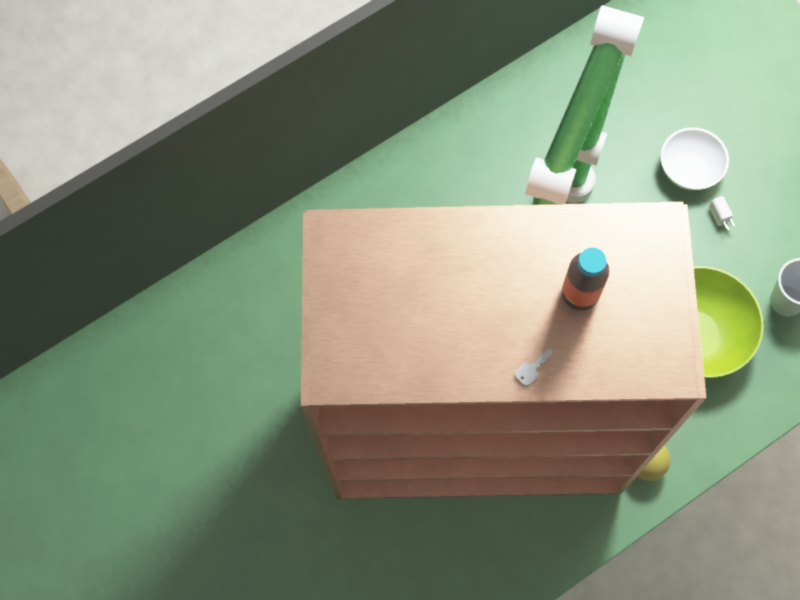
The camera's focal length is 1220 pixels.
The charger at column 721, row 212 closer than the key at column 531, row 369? No
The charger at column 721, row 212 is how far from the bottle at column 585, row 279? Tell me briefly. Best guess: 0.84m.
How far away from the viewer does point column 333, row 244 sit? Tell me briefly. The camera is 1.45m from point column 333, row 244.
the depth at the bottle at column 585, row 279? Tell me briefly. The camera is 1.34m from the bottle at column 585, row 279.
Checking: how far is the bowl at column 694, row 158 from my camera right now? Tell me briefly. Looks like 2.16m.
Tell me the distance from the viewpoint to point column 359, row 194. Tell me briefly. Estimated at 2.15m.
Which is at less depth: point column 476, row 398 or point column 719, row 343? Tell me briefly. Pretty sure it's point column 476, row 398.
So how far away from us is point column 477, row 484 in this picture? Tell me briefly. Close to 1.97m.
